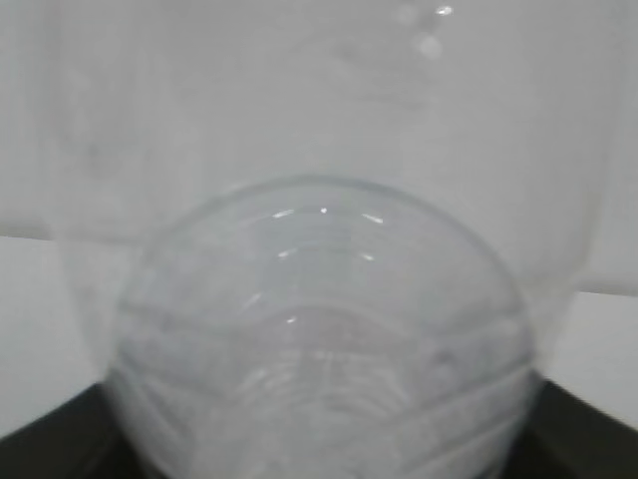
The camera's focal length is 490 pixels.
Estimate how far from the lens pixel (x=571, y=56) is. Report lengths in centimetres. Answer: 29.5 centimetres
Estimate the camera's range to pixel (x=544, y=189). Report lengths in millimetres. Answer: 342 millimetres
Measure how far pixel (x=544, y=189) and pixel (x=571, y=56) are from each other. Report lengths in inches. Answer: 3.5 inches
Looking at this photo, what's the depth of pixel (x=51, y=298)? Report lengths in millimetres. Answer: 352 millimetres
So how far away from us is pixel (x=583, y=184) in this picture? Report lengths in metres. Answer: 0.336 metres
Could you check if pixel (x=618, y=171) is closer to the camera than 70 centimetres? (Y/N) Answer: Y
